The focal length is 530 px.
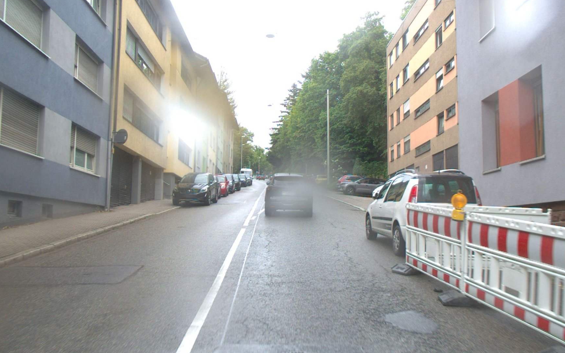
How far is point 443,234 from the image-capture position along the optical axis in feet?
23.3

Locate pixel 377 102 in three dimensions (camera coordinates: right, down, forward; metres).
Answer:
(9.75, -7.26, 53.96)

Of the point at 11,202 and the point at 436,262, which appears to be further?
the point at 11,202

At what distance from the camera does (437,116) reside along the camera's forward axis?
34158mm

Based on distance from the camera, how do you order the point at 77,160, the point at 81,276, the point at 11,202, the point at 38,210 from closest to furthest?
the point at 81,276
the point at 11,202
the point at 38,210
the point at 77,160

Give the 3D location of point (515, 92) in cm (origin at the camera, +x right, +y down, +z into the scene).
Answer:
(524, -179, 1180)

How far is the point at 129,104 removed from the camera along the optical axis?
2466cm

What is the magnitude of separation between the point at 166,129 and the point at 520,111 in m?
23.4

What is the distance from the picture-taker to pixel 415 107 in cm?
3922

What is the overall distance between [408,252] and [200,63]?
39.0 metres

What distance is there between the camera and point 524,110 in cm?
1159

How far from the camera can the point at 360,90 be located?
173ft

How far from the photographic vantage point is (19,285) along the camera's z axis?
740 cm

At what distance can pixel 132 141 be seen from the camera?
24.3m

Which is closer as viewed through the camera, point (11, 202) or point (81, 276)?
point (81, 276)

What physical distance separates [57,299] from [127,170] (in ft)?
63.5

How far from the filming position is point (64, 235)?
41.2 ft

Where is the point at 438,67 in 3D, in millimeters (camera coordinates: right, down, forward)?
(10076, -6690, 33857)

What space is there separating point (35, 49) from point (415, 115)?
3002 cm

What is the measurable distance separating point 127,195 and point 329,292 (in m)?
20.0

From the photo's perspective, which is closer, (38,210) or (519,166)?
(519,166)

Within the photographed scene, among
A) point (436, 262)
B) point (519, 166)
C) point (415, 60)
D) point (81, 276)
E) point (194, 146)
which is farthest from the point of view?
point (194, 146)

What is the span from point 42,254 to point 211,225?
6041mm
